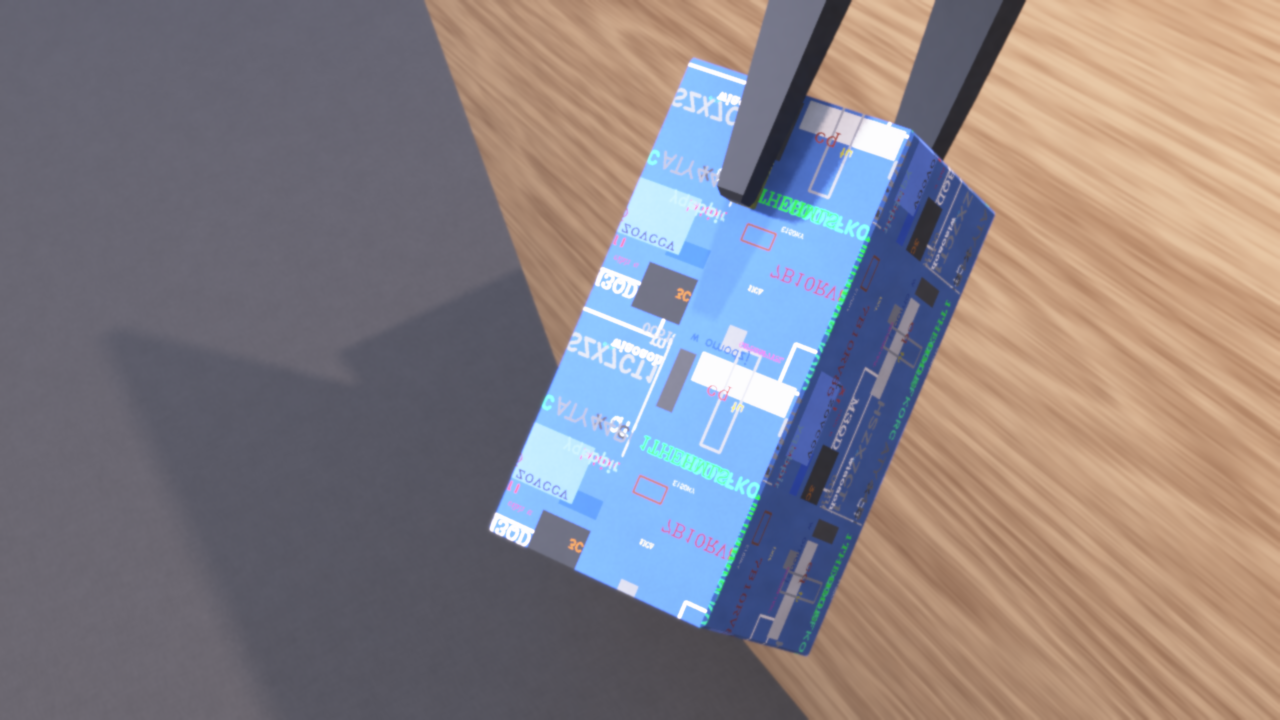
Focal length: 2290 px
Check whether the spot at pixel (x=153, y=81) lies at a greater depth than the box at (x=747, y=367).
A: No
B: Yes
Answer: B: Yes
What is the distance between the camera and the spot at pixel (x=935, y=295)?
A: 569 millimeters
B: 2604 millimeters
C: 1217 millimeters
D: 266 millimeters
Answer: A: 569 millimeters
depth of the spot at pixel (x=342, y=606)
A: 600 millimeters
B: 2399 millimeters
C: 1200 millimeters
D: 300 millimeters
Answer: B: 2399 millimeters
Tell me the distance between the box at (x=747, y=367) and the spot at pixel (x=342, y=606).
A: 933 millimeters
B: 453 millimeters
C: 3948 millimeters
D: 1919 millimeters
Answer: D: 1919 millimeters
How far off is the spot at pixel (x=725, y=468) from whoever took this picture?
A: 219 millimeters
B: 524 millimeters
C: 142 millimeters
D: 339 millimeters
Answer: B: 524 millimeters
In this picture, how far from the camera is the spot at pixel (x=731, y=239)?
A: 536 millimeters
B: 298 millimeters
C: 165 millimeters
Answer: A: 536 millimeters
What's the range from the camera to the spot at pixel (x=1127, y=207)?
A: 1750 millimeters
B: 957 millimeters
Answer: B: 957 millimeters
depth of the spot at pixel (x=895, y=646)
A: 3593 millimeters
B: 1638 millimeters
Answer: B: 1638 millimeters
